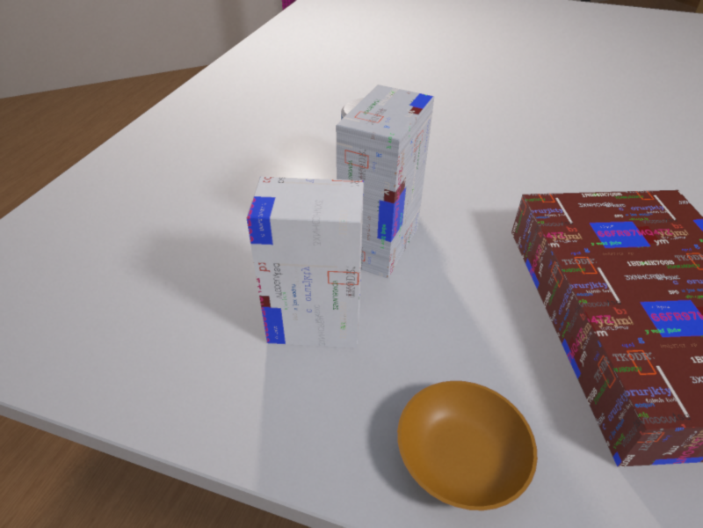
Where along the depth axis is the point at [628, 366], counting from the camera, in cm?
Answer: 42.5
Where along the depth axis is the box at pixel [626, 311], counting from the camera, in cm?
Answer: 47.0
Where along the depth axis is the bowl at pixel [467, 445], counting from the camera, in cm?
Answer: 43.3
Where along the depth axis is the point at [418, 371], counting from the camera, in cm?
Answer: 49.2
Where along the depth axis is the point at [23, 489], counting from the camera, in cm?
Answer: 103.3
